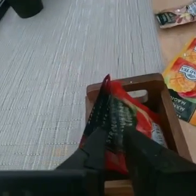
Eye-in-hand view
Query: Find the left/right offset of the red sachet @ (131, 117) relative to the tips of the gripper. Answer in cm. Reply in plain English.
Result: The lateral offset of the red sachet @ (131, 117) from the gripper fingertips is 1.6 centimetres to the right.
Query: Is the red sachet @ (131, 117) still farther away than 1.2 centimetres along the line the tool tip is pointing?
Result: Yes.
